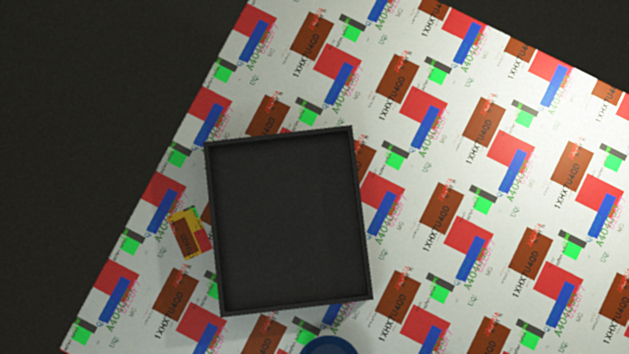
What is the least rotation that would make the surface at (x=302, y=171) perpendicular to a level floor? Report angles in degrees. Approximately 90°
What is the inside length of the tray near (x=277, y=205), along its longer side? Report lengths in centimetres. Approximately 28.7 centimeters
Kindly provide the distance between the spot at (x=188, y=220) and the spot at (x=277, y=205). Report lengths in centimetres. Approximately 16.3 centimeters
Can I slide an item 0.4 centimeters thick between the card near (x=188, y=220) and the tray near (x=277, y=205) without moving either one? Yep
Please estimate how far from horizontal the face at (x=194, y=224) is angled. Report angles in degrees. Approximately 0°
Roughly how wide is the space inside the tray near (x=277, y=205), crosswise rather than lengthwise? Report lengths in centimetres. Approximately 24.6 centimeters
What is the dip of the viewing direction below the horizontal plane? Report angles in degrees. Approximately 84°
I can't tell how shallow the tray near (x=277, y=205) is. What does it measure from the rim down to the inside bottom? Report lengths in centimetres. Approximately 3.5 centimeters
